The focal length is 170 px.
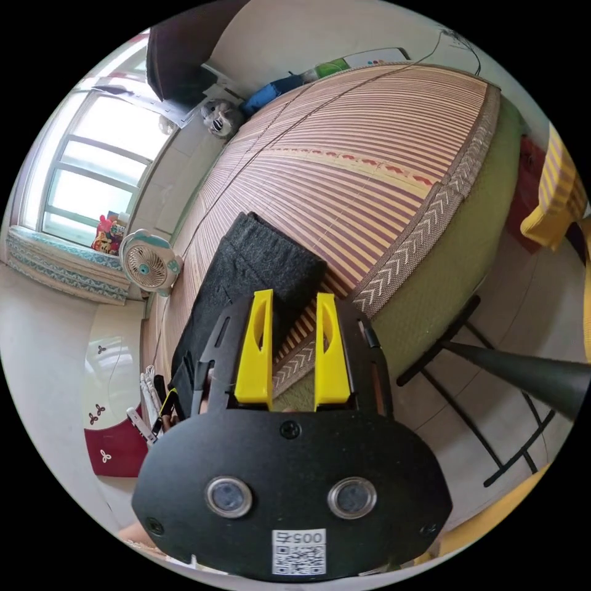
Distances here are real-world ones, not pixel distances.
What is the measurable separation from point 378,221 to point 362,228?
20mm

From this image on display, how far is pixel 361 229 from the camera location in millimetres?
177

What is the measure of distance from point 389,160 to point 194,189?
6.086 feet

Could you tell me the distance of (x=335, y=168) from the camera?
0.721 ft

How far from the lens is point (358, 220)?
7.14 inches

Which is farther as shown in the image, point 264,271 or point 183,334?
point 183,334

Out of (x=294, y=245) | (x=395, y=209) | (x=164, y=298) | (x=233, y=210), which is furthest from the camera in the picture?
(x=164, y=298)

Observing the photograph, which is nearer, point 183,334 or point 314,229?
point 314,229

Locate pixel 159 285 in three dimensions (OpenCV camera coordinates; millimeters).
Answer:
(-709, -63, 716)

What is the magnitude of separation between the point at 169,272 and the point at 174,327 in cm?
27.0

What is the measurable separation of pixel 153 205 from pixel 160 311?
1128 millimetres

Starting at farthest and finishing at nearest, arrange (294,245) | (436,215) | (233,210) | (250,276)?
(233,210)
(250,276)
(294,245)
(436,215)

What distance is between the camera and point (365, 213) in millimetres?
178

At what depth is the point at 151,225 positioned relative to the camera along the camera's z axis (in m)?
1.29

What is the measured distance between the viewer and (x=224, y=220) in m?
0.45

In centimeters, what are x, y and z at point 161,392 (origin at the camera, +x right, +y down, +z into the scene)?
(-66.9, 46.3, 61.4)

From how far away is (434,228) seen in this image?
12.7 cm

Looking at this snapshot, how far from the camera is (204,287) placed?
0.39m

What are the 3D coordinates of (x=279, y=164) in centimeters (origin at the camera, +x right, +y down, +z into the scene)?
(-4.2, -31.0, 33.0)

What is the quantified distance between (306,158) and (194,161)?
1670mm

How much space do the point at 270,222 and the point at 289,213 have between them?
4.4 centimetres

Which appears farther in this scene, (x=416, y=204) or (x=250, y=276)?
(x=250, y=276)

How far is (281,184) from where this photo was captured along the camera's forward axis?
300mm
